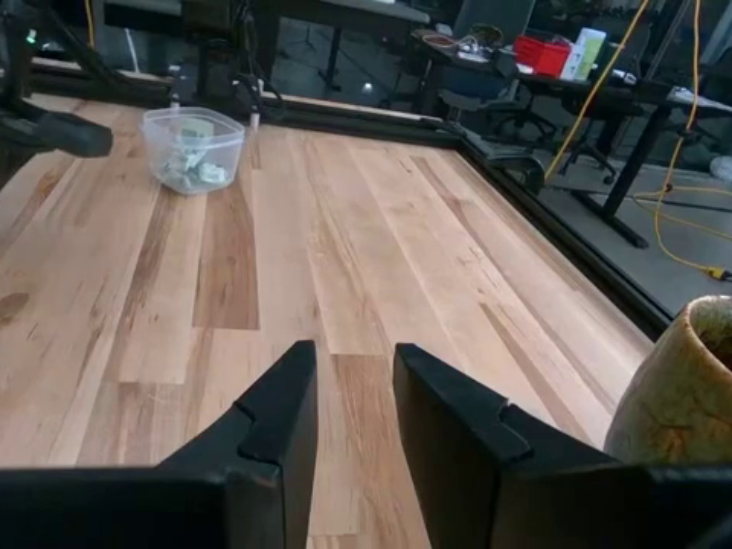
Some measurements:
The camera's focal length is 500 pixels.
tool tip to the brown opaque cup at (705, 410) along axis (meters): 0.056
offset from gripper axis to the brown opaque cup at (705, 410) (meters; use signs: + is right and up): (0.133, -0.054)
